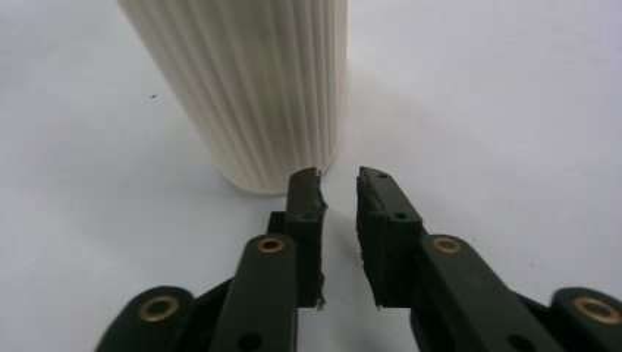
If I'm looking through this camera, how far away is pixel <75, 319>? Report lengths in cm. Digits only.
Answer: 11.4
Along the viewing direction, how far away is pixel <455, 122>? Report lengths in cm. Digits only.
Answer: 14.4
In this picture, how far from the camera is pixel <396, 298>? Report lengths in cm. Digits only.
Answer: 7.6
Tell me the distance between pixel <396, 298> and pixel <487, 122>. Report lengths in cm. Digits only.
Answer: 10.4
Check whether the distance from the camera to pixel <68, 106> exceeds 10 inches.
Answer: No
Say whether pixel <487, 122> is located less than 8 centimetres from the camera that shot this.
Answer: No
